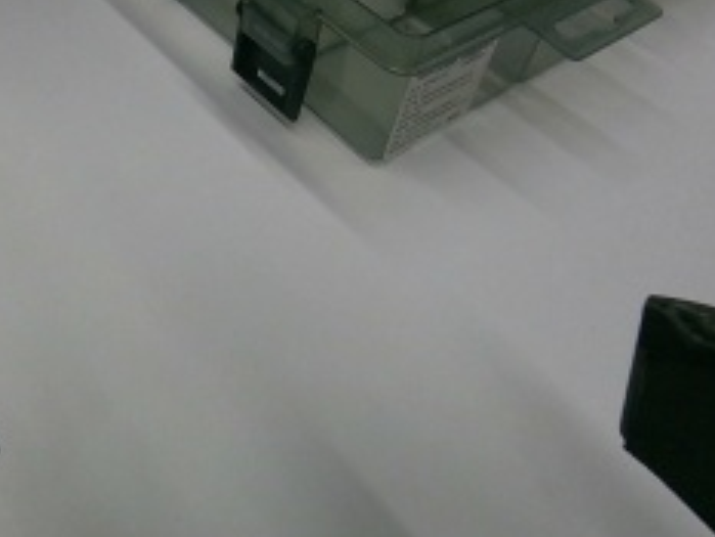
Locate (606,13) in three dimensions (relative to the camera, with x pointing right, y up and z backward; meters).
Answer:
(0.066, 0.069, -0.193)

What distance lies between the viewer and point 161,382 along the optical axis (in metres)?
0.14

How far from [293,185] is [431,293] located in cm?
4.6

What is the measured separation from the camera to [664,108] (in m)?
0.23

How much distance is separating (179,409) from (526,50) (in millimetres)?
144

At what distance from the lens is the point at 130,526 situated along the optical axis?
118 millimetres

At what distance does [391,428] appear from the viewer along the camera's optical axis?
0.467ft

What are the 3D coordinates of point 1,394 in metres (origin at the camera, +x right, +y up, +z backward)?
(-0.073, -0.026, -0.126)

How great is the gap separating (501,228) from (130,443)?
0.11 m

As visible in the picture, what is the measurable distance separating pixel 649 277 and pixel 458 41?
7.7 cm

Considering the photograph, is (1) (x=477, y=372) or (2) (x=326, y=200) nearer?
(1) (x=477, y=372)

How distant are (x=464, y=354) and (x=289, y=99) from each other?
0.267ft

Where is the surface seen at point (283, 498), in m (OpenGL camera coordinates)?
(-0.014, -0.045, -0.128)

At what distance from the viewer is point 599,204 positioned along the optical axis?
198 millimetres

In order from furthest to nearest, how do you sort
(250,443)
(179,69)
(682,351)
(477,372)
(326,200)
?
(179,69)
(326,200)
(477,372)
(250,443)
(682,351)

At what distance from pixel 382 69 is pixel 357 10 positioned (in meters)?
0.01

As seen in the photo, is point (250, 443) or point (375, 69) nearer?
point (250, 443)

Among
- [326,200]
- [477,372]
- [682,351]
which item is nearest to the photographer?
[682,351]

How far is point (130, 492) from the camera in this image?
0.12 meters

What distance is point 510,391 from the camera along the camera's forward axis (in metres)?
0.15

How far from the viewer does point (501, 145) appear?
0.671ft

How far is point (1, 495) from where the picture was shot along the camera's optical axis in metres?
0.12

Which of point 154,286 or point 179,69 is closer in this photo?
point 154,286
